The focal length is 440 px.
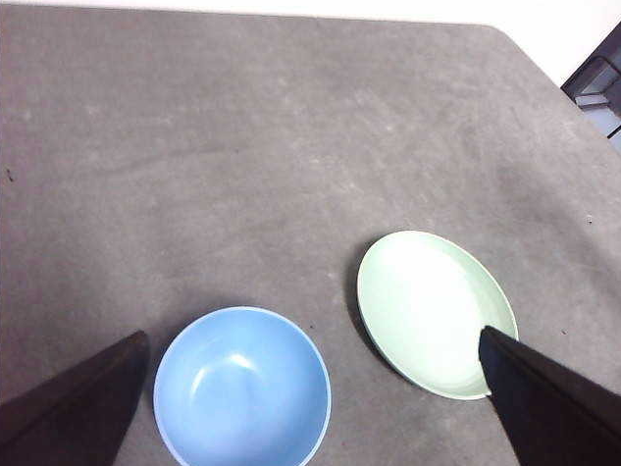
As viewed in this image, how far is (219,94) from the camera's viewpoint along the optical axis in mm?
601

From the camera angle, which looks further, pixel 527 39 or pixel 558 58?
pixel 558 58

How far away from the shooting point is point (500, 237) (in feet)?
2.086

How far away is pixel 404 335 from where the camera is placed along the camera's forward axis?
0.478 metres

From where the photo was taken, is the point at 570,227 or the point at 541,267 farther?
the point at 570,227

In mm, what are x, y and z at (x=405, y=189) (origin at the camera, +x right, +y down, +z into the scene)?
(134, -61, 624)

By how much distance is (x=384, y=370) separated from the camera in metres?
0.453

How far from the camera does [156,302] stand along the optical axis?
0.414m

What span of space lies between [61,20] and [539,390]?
0.683m

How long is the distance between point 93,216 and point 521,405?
43.2 cm

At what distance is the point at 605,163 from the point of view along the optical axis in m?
0.876

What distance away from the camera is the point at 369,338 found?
0.467 meters

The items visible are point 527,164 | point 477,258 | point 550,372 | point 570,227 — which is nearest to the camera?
point 550,372

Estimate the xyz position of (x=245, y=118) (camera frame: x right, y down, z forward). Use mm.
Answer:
(-86, -153, 594)

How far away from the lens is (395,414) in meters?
0.431

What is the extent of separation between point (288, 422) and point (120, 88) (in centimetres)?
43.1

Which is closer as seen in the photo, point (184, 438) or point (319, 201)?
point (184, 438)

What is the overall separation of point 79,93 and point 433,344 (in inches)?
19.35

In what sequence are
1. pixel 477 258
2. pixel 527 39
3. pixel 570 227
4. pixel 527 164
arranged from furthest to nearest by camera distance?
pixel 527 39 → pixel 527 164 → pixel 570 227 → pixel 477 258

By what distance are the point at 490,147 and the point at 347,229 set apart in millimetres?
367

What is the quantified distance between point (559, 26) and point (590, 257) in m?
0.850

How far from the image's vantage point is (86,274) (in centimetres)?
40.6

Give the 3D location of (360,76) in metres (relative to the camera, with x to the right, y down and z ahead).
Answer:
(0.084, -0.264, 0.749)
